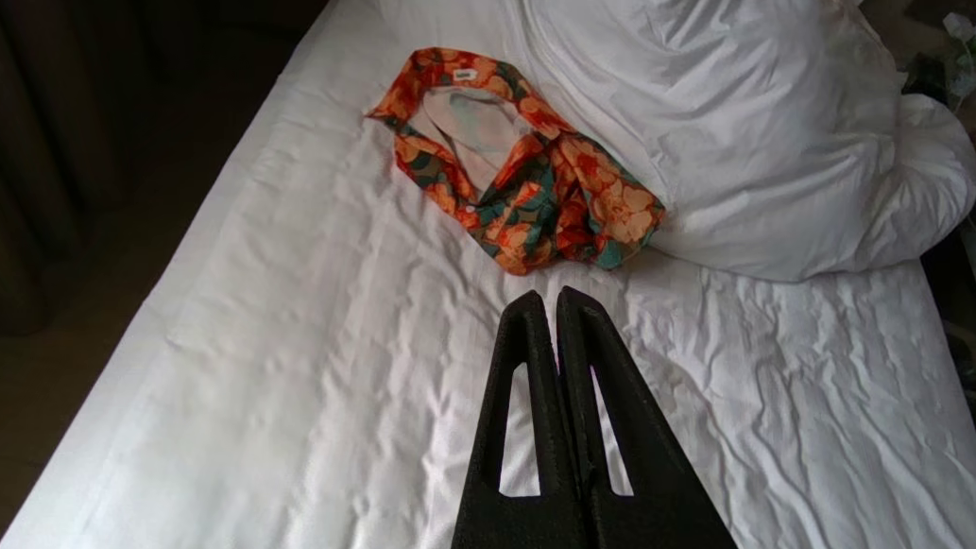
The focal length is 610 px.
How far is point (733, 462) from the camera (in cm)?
77.3
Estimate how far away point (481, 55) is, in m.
0.931
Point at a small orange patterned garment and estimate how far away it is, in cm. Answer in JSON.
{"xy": [544, 199], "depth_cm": 82.2}
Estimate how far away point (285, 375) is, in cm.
68.6
